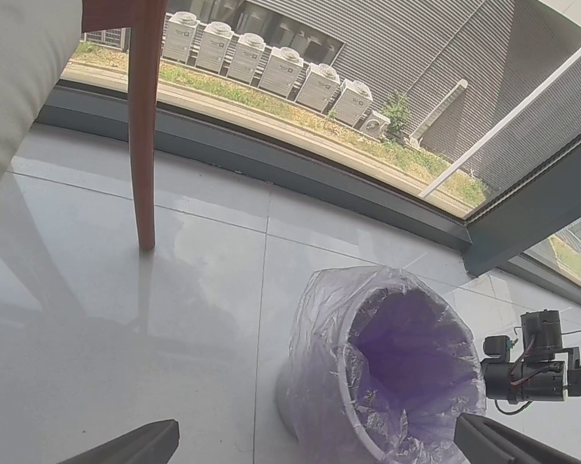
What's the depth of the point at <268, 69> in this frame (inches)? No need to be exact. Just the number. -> 22
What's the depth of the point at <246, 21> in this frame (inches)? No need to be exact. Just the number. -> 19
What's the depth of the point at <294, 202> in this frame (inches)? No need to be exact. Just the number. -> 26
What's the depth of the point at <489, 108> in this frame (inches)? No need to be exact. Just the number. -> 22
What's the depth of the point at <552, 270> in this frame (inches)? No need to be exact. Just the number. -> 42
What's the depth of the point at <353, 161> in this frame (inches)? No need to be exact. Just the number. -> 28
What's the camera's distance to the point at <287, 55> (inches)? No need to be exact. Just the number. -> 21
